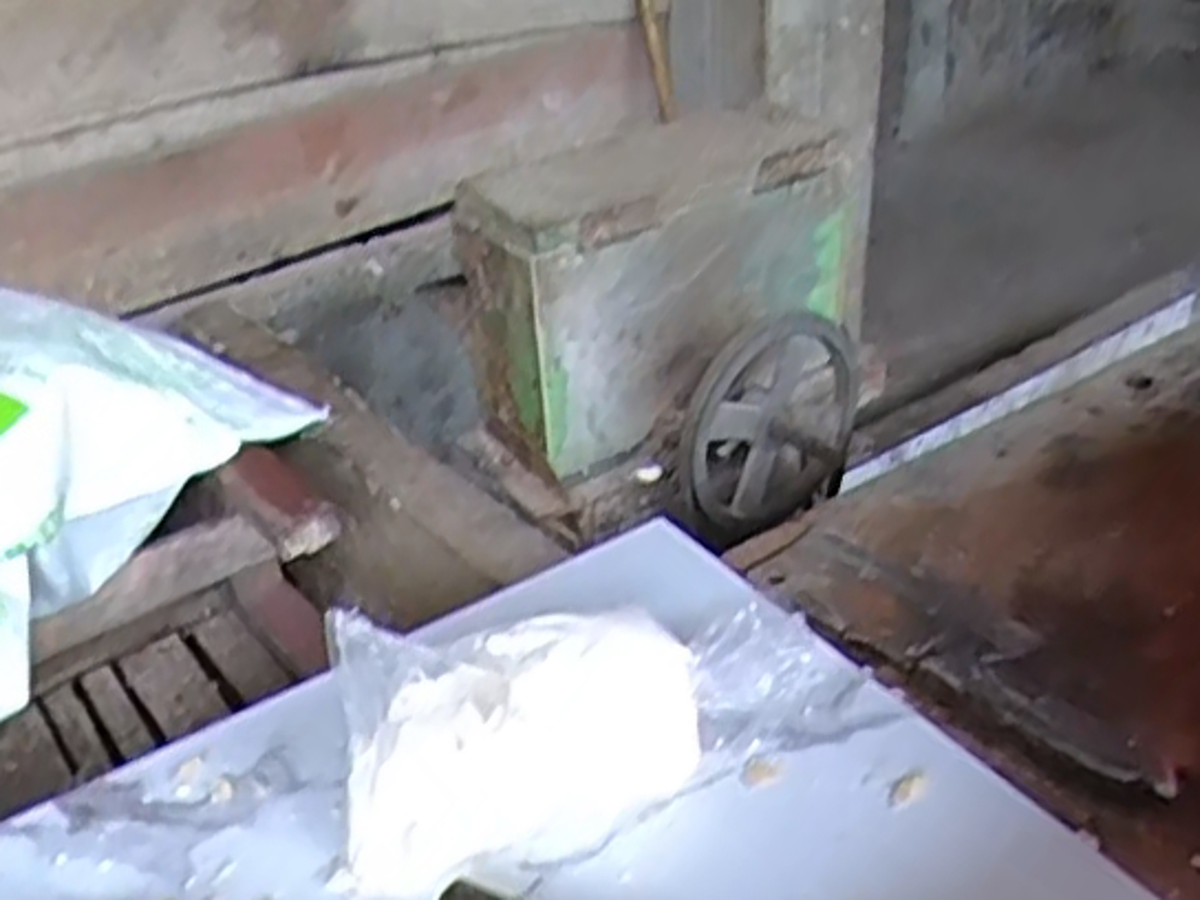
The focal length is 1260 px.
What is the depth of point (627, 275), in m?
1.065
